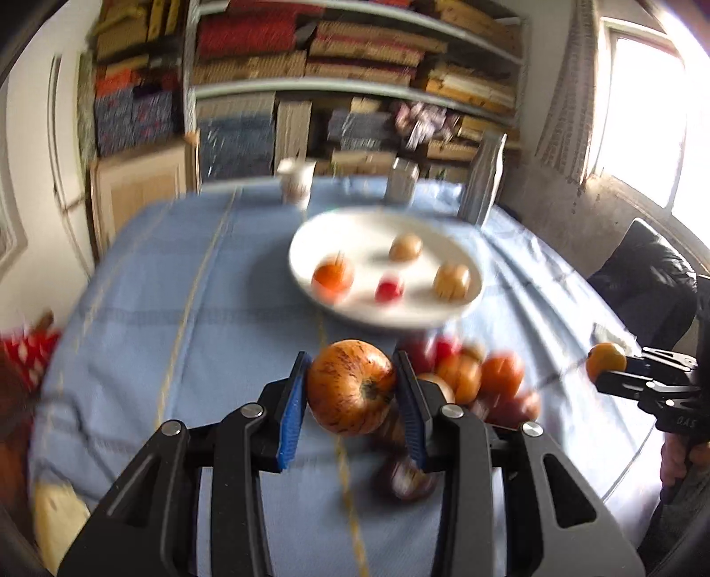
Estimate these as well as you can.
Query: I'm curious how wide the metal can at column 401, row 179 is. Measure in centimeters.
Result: 6.2 centimetres
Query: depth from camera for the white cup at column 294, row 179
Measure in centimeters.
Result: 48.2 centimetres
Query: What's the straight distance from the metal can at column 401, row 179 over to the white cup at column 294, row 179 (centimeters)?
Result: 22.3 centimetres
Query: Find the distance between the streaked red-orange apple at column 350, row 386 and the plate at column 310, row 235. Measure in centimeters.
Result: 31.1 centimetres
